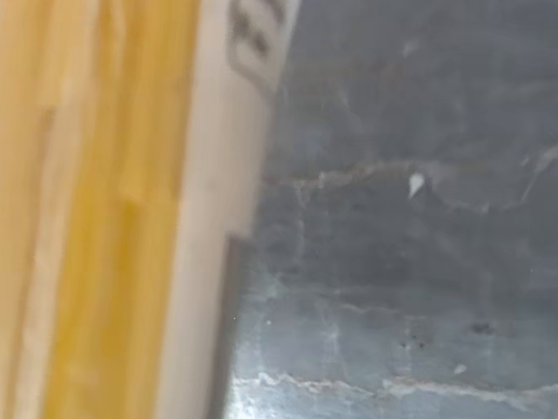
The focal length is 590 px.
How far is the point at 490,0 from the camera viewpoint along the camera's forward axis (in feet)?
0.804

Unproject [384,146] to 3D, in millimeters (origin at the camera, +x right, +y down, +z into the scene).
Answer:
(34, -22, 242)

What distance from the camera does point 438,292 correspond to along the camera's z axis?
24.7 centimetres

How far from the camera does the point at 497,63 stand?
0.246 meters

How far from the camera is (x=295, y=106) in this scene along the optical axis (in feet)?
0.778

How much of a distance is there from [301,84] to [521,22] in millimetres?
73

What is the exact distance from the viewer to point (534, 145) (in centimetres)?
24.9

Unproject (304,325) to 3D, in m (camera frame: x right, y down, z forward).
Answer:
(0.006, 0.039, 0.241)

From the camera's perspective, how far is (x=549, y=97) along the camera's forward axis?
0.249 meters

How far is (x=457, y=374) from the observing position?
0.817 feet

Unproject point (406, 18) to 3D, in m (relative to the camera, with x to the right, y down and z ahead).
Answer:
(0.042, -0.065, 0.241)

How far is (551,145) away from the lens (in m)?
0.250

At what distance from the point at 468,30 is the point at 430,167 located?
4.7 centimetres

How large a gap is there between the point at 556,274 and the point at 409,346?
0.051m

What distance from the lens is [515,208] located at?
249mm
